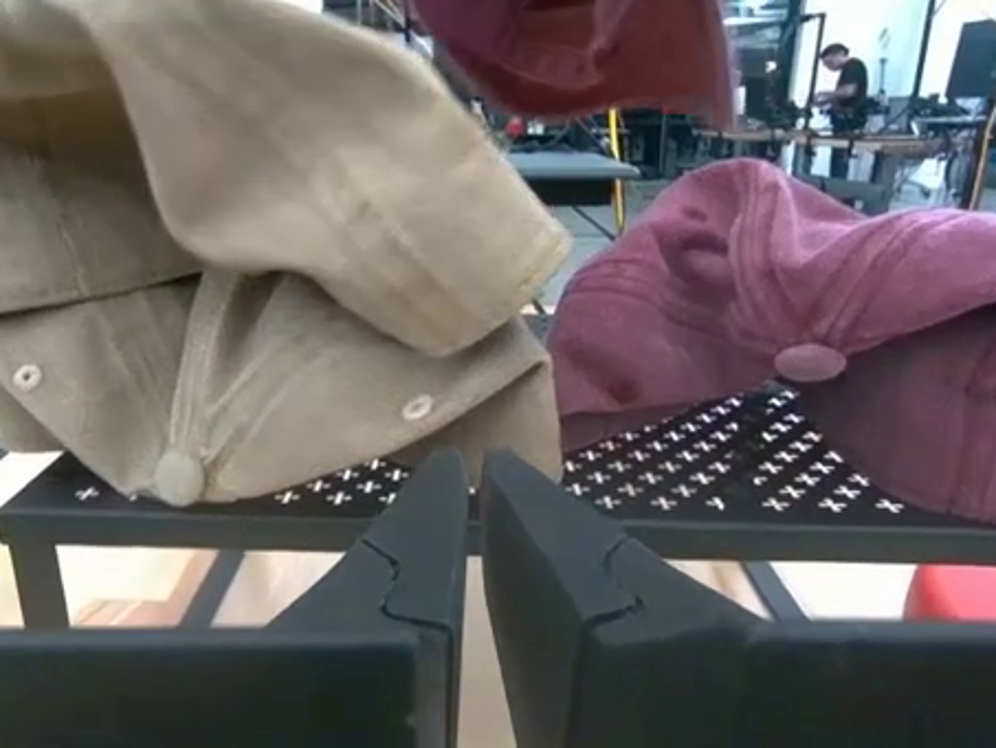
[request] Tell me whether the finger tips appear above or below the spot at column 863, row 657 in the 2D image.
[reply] above
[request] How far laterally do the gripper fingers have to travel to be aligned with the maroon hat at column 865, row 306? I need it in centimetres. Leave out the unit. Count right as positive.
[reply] 12.4
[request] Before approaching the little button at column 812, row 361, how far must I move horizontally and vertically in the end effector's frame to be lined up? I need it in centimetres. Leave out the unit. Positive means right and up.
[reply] [11.8, -2.6]
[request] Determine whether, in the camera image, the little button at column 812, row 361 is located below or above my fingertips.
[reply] above
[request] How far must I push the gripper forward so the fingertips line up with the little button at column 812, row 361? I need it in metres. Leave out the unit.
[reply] 0.117
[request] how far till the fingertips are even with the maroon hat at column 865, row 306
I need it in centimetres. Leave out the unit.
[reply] 10.7
